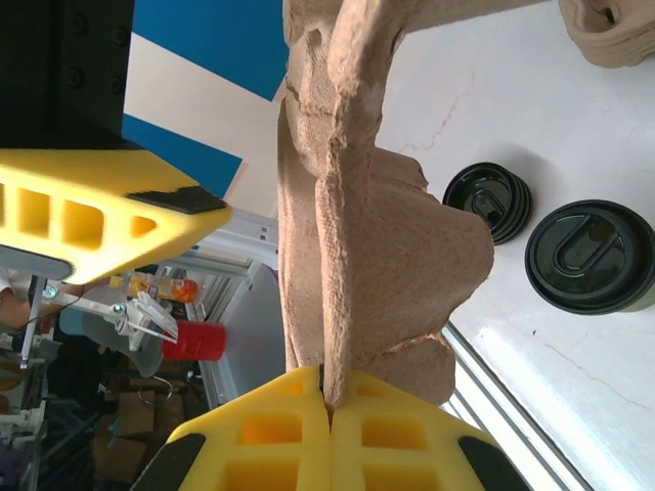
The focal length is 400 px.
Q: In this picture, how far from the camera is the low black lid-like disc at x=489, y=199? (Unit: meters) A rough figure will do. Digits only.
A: 0.45
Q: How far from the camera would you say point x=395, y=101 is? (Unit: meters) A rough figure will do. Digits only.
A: 0.67
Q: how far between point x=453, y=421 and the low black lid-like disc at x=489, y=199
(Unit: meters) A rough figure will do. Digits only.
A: 0.43
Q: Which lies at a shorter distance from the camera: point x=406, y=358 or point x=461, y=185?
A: point x=406, y=358
